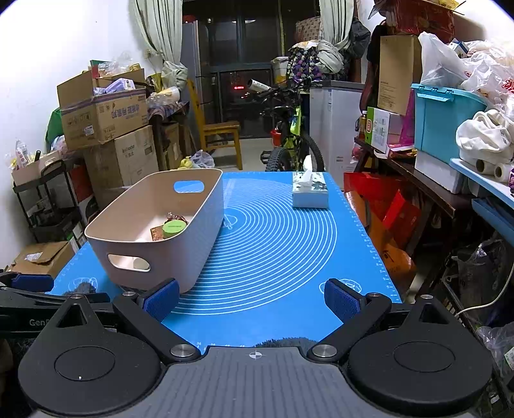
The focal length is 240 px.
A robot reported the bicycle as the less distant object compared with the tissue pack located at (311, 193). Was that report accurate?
No.

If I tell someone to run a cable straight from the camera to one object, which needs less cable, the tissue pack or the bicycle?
The tissue pack.

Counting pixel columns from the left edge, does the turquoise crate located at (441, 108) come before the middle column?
No.

